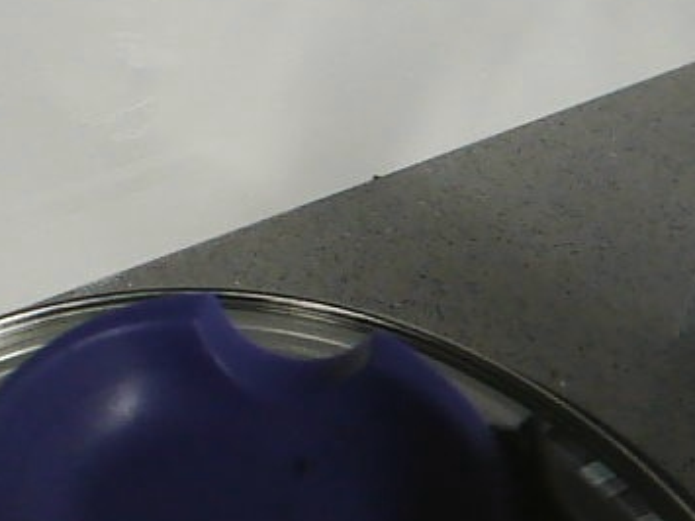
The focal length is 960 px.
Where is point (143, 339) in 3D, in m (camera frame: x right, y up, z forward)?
(-0.026, -0.010, 0.123)

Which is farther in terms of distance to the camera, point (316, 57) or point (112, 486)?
point (316, 57)

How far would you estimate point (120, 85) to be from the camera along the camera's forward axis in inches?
15.01

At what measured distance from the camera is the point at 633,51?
1.978 ft

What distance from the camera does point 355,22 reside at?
445 mm

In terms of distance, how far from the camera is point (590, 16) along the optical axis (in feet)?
1.823

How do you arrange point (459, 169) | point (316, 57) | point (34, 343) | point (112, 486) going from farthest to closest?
point (459, 169), point (316, 57), point (34, 343), point (112, 486)

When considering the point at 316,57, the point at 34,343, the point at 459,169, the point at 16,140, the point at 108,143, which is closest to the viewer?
the point at 34,343

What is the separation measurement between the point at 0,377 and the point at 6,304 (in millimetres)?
233

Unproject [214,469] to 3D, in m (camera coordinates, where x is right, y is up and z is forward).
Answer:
(-0.016, -0.025, 0.117)

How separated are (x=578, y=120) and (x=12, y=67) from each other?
346 millimetres

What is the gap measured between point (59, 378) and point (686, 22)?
583mm

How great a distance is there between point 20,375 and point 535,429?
2.40 inches

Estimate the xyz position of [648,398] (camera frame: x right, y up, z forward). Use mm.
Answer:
(118, -54, 405)

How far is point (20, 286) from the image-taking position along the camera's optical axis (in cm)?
40.3

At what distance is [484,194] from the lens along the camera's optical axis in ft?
1.673

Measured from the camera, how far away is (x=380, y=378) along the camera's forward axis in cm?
12.5

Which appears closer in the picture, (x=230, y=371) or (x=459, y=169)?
(x=230, y=371)

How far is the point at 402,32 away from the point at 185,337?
0.367m

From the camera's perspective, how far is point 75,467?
11.3 centimetres

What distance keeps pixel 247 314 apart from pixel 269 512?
0.086 meters

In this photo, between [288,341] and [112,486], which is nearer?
[112,486]

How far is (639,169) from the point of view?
0.539 metres
